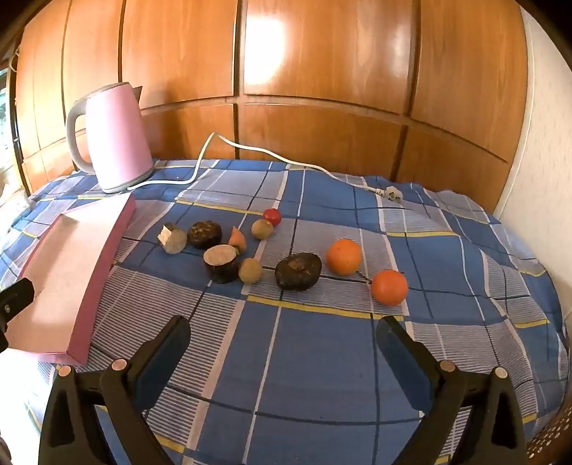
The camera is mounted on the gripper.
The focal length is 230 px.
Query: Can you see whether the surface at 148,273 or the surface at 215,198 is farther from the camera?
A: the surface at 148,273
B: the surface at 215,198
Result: B: the surface at 215,198
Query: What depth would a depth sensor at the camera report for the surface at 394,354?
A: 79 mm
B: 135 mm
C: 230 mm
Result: A: 79 mm
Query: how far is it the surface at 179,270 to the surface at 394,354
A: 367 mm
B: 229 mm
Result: B: 229 mm
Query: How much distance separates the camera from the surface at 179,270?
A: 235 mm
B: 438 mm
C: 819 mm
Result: A: 235 mm
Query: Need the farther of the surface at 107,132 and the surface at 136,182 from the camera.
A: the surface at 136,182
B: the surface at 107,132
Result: A: the surface at 136,182
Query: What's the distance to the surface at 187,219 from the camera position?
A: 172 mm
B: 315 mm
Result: B: 315 mm
